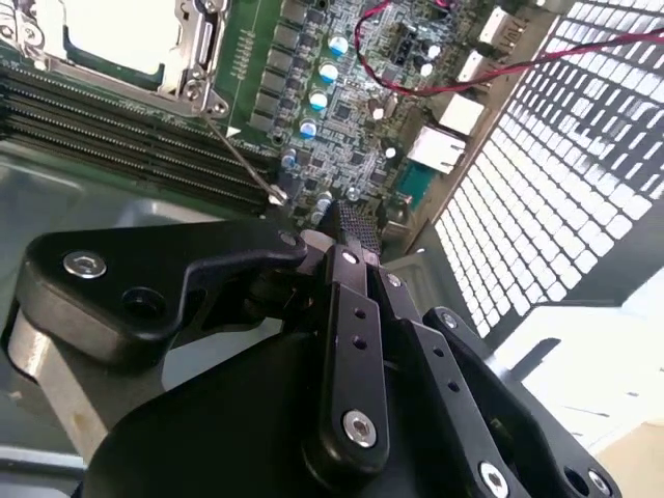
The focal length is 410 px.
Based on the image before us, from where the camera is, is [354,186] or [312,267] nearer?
[312,267]

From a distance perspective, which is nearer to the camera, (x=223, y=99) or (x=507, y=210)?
(x=507, y=210)

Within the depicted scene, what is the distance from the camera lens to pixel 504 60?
18.1cm

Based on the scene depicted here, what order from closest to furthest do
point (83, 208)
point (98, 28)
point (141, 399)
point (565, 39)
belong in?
point (141, 399)
point (565, 39)
point (98, 28)
point (83, 208)

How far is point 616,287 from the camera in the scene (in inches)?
4.08

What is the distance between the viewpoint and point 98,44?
0.18m

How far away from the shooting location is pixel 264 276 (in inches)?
4.14

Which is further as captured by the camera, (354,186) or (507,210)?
(354,186)

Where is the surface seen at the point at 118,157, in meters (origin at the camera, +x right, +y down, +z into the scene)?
(-0.113, -0.048, 0.216)

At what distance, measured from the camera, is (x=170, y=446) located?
55 millimetres

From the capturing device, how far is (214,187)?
22.9 cm

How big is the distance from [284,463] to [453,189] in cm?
16.1

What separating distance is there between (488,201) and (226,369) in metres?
0.13

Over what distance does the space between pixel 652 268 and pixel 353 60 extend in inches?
5.89

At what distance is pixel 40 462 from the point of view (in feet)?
0.38

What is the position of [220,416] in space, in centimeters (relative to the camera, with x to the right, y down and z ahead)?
(-1.7, 2.6, 6.3)

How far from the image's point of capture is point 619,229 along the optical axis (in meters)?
0.11

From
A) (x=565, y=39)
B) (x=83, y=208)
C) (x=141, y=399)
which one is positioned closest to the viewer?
(x=141, y=399)

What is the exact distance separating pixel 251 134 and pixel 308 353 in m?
0.16

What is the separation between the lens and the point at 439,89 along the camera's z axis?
195 mm

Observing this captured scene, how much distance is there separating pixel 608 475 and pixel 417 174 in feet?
0.54

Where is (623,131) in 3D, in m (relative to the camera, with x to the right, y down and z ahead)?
(0.082, -0.033, 0.114)

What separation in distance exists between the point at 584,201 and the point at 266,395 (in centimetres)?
10.7
